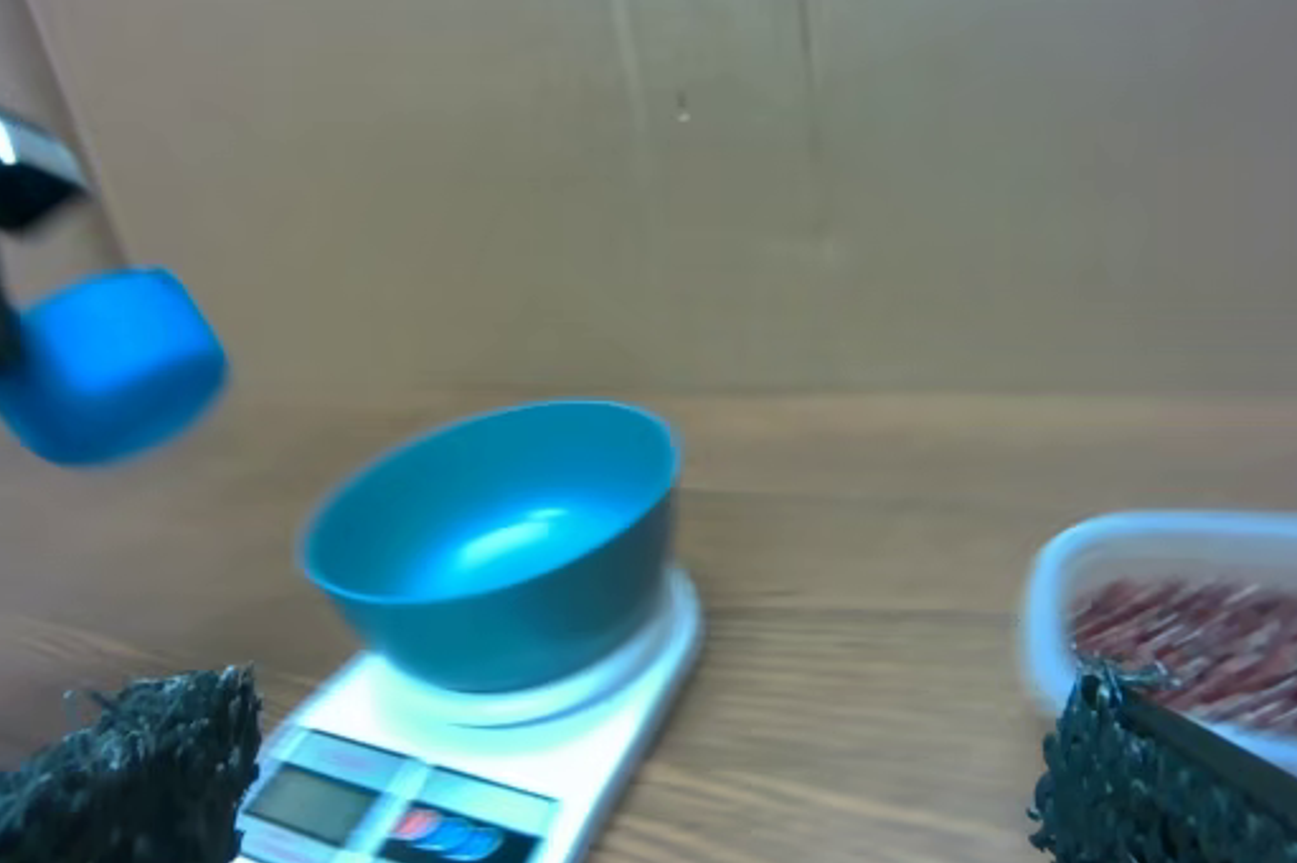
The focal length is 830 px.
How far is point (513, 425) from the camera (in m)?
0.44
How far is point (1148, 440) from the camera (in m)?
0.50
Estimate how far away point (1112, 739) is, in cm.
8.4
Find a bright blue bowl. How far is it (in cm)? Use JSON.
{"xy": [486, 546], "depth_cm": 43.4}
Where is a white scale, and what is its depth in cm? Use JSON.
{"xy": [430, 780], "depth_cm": 32.3}
